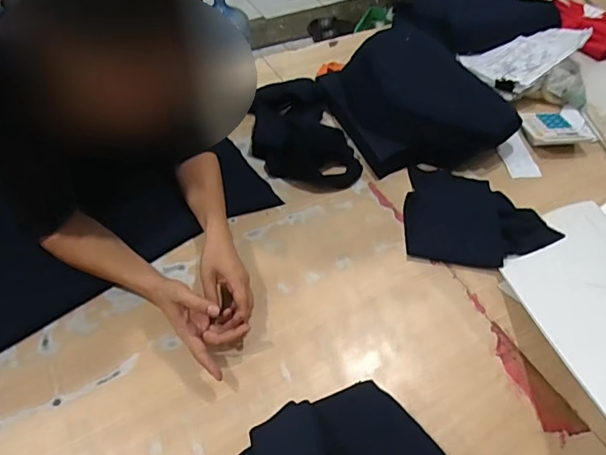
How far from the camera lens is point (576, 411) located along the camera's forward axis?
67.1 centimetres

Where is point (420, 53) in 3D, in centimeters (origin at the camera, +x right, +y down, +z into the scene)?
(27.5, -40.7, 110.0)

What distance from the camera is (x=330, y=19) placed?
105.05 inches

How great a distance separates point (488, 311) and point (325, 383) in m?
0.300

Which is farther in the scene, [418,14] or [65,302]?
[418,14]

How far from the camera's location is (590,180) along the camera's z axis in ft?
3.262

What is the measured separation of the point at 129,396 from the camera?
2.206ft

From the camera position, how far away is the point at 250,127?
101.1 cm

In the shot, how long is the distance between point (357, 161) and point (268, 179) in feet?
0.614

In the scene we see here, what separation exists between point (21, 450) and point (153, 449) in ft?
0.567

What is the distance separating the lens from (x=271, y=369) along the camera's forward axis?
27.94 inches

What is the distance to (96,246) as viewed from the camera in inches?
29.91

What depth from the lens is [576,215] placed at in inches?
34.19

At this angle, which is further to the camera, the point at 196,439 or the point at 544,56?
the point at 544,56

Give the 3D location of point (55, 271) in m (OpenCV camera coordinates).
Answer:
(-0.410, 0.073, 0.803)

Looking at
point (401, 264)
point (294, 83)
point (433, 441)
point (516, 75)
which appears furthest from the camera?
point (516, 75)

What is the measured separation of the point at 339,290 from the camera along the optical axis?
0.798 m

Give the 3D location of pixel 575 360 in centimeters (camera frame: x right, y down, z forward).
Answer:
(35.3, 17.2, 60.3)

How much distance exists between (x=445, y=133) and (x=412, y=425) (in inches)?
24.73

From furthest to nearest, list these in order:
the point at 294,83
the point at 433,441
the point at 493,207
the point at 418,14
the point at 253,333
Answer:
the point at 418,14 → the point at 294,83 → the point at 493,207 → the point at 253,333 → the point at 433,441

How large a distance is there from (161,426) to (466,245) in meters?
0.579

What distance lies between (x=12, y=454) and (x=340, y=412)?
43.2 cm

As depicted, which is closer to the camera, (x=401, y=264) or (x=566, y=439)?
(x=566, y=439)
